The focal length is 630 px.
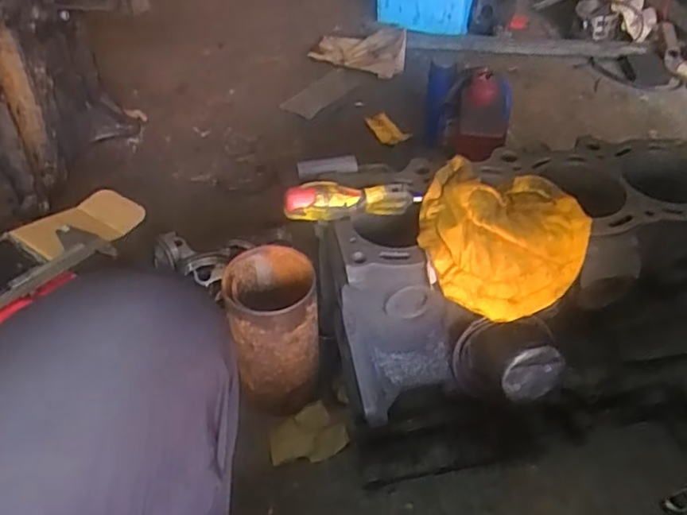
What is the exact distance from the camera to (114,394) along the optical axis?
0.962 feet

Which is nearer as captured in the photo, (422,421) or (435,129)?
(422,421)

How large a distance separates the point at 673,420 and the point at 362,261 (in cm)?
43.8

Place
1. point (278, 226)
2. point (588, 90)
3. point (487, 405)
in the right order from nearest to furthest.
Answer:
point (487, 405), point (278, 226), point (588, 90)

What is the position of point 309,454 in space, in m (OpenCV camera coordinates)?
(-0.038, 0.221, 0.710)

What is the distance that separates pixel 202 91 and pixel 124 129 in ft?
0.529

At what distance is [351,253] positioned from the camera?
57.0 centimetres

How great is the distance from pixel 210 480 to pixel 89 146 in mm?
975

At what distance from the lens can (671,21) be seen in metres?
1.276

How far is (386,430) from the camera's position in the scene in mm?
675

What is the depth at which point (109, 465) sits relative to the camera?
293 mm

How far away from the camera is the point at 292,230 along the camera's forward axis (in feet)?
3.210

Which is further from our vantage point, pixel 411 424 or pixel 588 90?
pixel 588 90

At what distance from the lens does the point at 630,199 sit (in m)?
0.604

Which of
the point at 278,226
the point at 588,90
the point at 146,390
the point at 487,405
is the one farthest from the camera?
the point at 588,90

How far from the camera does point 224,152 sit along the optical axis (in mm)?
1133

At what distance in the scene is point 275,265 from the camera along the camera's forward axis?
0.693m

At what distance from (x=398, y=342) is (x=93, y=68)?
2.668 feet

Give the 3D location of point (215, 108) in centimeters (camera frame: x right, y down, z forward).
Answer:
(-24.4, -28.4, 120.2)

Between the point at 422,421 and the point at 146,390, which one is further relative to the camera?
the point at 422,421

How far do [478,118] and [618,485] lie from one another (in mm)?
515

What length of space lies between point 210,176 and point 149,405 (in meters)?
0.818

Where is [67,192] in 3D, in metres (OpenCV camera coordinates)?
(-0.464, -0.109, 1.064)
